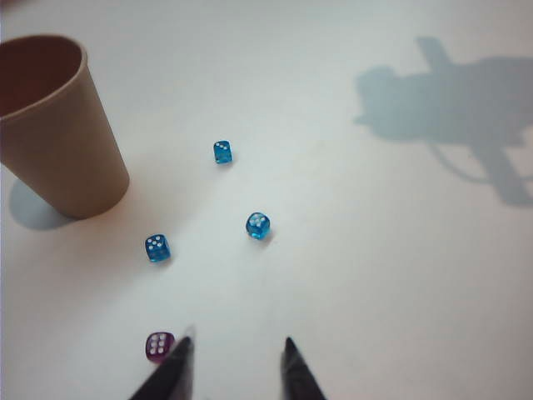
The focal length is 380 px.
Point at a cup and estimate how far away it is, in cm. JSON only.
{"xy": [58, 145], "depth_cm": 20.1}
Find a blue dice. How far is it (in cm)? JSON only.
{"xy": [158, 250], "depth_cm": 22.3}
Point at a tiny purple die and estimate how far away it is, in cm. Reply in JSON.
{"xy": [160, 342], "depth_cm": 18.9}
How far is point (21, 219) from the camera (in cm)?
25.5
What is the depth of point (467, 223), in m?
0.233
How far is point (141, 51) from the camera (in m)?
0.371
